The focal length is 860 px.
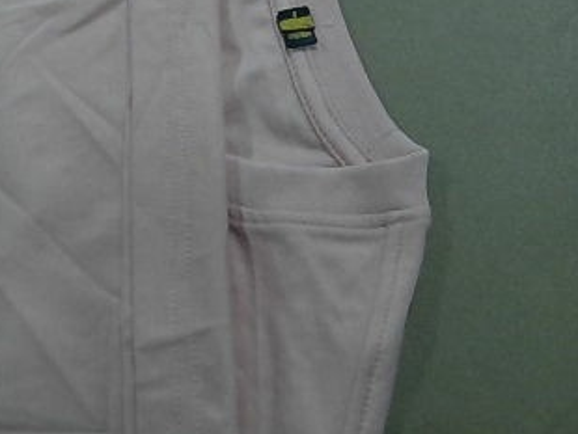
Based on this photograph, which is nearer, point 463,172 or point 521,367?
point 521,367

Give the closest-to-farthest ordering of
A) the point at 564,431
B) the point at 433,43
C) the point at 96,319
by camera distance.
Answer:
1. the point at 564,431
2. the point at 96,319
3. the point at 433,43

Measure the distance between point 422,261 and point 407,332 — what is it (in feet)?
0.073

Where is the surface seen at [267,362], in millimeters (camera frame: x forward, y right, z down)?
(265, -7, 43)

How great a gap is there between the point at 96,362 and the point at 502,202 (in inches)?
5.33

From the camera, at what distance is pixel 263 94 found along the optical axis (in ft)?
0.967

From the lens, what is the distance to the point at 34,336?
0.900 feet

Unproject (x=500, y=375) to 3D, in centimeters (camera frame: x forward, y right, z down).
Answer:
(25.7, 6.0, 4.5)

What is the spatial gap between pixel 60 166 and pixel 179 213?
4.7cm

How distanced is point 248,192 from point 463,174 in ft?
0.226

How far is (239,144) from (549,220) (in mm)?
101

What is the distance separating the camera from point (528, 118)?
0.926ft

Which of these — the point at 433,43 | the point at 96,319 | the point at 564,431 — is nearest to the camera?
the point at 564,431

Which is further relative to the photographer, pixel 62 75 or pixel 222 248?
pixel 62 75

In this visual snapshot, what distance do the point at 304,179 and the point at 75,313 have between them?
0.085 m

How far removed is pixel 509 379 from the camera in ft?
0.842

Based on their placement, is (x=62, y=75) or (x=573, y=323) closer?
(x=573, y=323)

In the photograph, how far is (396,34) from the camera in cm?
29.8

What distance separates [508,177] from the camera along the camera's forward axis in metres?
0.277

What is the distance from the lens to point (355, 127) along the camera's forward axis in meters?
0.286

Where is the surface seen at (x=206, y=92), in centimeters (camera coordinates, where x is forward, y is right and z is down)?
(29.6, -2.9, -4.3)

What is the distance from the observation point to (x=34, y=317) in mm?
276

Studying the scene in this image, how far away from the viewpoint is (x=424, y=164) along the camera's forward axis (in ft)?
0.911
